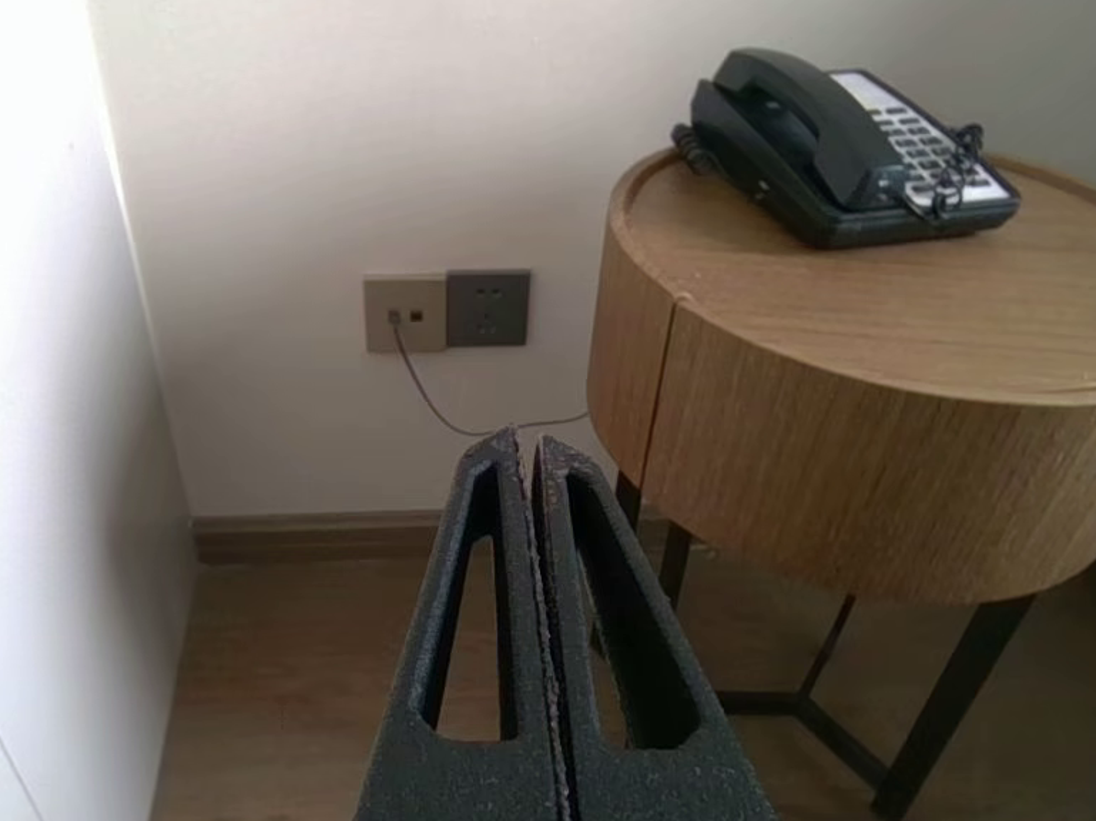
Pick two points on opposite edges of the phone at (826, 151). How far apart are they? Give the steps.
Physical span ≈ 23.6 cm
Opposite edges: (698, 88), (983, 229)
Span in pixels = sqrt((983 - 698)^2 + (229 - 88)^2) = 318 px
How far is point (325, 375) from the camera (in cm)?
103.6
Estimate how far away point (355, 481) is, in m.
1.16
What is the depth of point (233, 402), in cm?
104.9
